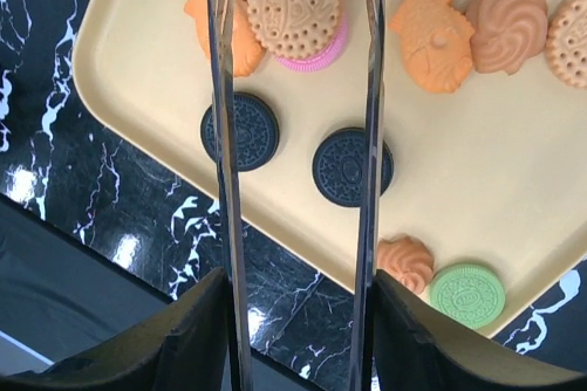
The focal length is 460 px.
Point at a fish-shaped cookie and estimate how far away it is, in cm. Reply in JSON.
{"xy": [435, 33], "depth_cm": 21.9}
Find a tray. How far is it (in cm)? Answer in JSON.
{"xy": [521, 170], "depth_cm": 25.3}
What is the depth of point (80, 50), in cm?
26.4
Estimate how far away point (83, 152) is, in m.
0.31
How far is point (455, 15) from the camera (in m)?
0.22
